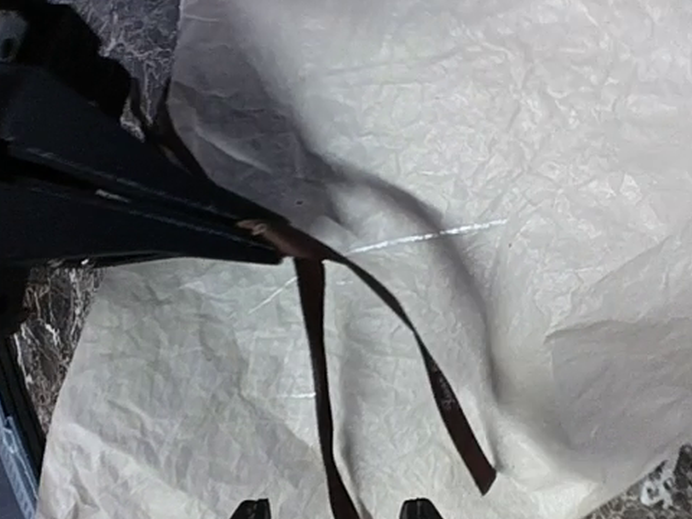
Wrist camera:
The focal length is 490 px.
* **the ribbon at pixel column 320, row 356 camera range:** 0.143 meters
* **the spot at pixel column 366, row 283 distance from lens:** 0.135 meters
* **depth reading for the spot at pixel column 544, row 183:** 0.106 meters
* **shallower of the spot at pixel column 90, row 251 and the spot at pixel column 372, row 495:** the spot at pixel column 90, row 251
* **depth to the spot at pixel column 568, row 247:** 0.105 meters
